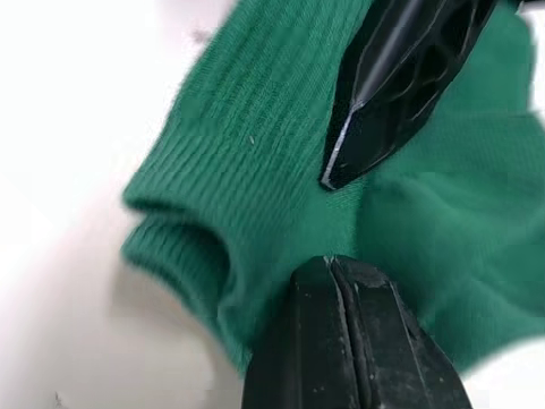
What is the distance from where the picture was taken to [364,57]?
9.2 centimetres

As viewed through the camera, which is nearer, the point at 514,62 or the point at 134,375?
the point at 134,375

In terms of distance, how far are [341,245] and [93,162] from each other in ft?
0.21

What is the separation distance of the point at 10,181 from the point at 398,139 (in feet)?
0.30

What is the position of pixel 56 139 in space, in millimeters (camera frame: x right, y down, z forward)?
(-54, -16, 115)

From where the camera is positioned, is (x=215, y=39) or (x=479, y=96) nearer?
(x=215, y=39)

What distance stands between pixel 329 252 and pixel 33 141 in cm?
7.9

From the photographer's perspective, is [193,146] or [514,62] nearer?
[193,146]

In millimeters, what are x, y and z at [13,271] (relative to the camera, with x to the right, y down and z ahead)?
(-56, 15, 98)

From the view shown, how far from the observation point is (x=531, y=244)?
99mm

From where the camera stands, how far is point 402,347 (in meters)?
0.06

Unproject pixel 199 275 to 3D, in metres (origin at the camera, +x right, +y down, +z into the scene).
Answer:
(-0.012, 0.012, 0.077)

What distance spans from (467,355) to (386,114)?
0.05 metres

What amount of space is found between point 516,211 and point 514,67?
49 millimetres

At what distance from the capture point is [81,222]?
0.343ft

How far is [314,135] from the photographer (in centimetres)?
9.3

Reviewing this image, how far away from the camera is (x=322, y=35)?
9.1cm

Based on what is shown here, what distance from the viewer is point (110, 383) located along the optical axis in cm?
8.9

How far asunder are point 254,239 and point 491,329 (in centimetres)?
5.0

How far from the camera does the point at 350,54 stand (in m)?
0.09

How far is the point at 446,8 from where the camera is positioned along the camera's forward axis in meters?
0.10
